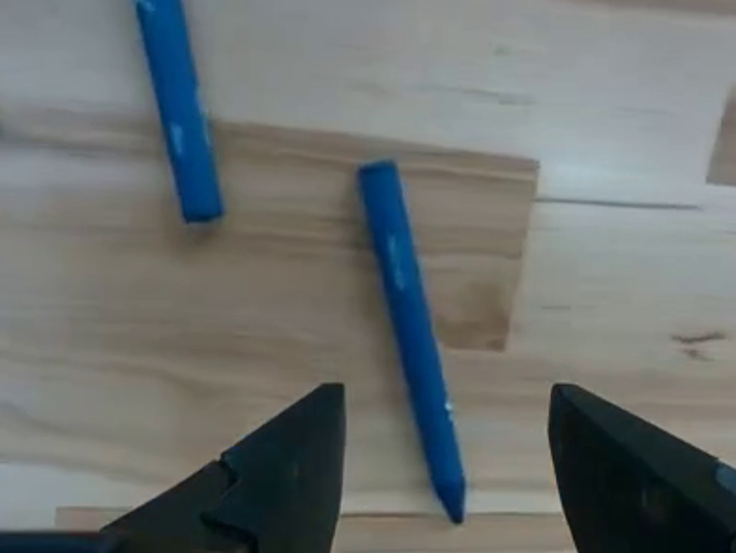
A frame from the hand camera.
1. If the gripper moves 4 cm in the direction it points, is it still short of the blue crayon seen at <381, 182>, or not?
Nope.
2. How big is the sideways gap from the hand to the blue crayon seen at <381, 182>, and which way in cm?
left by 1.5
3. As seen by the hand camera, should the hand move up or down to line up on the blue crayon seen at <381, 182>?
up
